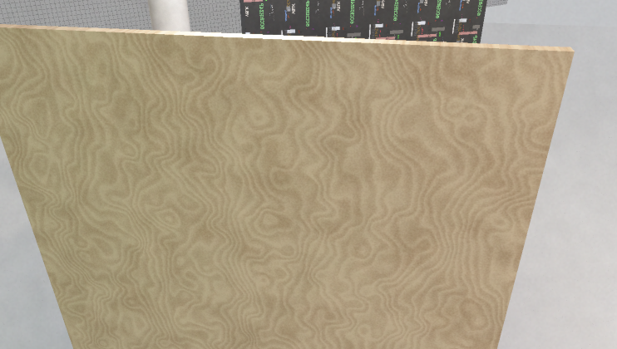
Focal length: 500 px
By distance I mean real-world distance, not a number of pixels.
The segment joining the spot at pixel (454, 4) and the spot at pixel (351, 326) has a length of 0.83 metres.
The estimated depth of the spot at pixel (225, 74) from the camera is 0.75 metres.
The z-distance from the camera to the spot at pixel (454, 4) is 1.26 metres.
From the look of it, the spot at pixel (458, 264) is 0.83 metres from the camera.
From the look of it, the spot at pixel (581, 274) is 1.93 metres from the camera.
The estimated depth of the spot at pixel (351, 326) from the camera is 0.95 metres.
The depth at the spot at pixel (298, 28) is 1.21 metres.
